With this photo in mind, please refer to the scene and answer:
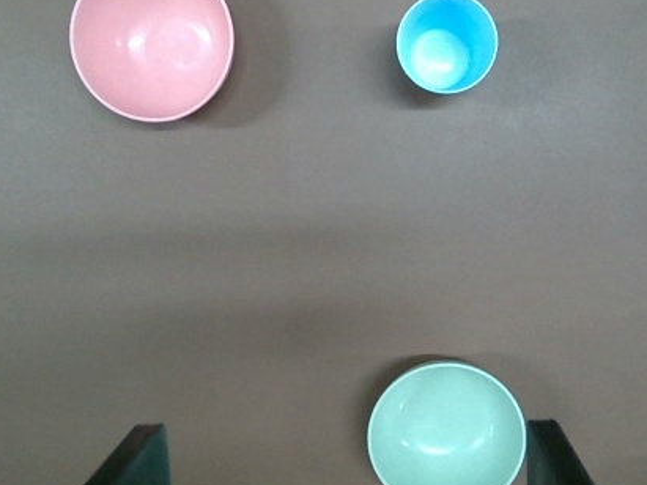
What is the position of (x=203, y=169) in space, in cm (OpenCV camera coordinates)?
(-10.8, -6.8, 57.0)

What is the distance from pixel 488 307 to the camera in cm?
55.4

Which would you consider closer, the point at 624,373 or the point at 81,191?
the point at 624,373

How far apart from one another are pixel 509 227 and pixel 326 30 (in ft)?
0.795

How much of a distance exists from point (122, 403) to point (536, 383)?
392 mm

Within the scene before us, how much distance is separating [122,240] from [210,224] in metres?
0.085

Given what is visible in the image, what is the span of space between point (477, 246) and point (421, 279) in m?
0.060

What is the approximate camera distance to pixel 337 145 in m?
0.551

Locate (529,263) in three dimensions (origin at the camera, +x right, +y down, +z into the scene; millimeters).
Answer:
(189, 20, 543)

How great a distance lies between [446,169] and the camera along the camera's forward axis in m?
0.541

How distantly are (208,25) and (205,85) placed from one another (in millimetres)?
52

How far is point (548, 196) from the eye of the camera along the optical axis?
0.532 metres

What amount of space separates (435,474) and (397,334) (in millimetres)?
131

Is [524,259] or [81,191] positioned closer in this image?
[524,259]

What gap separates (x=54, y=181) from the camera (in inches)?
23.24

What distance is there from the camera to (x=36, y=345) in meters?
0.614

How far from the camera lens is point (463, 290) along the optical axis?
0.555m

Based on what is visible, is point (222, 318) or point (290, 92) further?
point (222, 318)

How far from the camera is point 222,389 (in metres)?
0.596

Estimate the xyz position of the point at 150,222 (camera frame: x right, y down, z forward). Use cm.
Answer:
(-15.8, -1.9, 58.3)

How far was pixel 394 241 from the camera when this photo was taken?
21.91 inches
